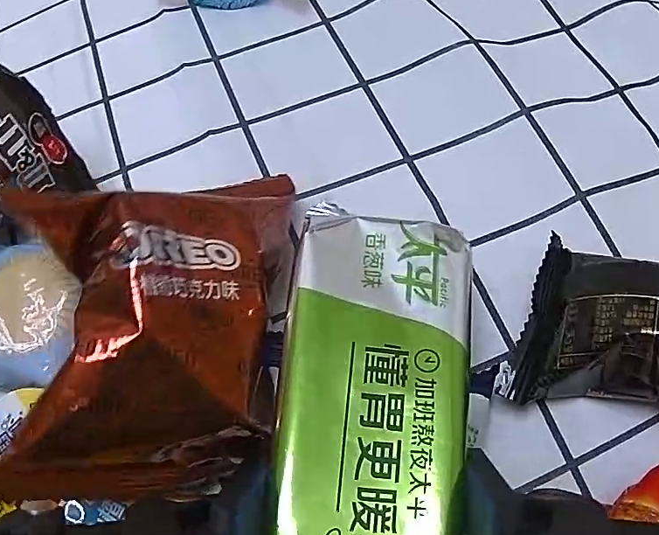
Operator: How far is pixel (421, 143) located from pixel (256, 271)?
[A] 0.15 meters [B] 0.09 meters
Robot: [B]
Operator: As seen in the photo, which lies farther from the camera: pixel (421, 143) or pixel (421, 289)?
[A] pixel (421, 289) [B] pixel (421, 143)
Robot: [B]
Operator: Who is nearer to the camera, pixel (256, 271) or pixel (359, 148)?
[A] pixel (256, 271) [B] pixel (359, 148)
Robot: [A]
